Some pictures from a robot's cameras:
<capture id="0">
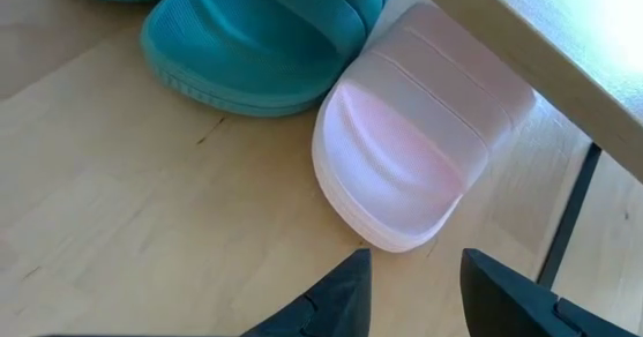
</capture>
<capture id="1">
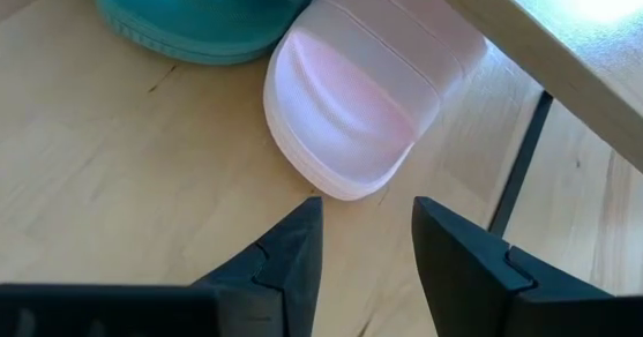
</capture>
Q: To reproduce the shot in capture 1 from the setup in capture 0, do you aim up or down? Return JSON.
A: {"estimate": "down"}
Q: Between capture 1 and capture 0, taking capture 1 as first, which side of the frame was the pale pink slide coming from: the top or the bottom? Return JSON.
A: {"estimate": "the top"}
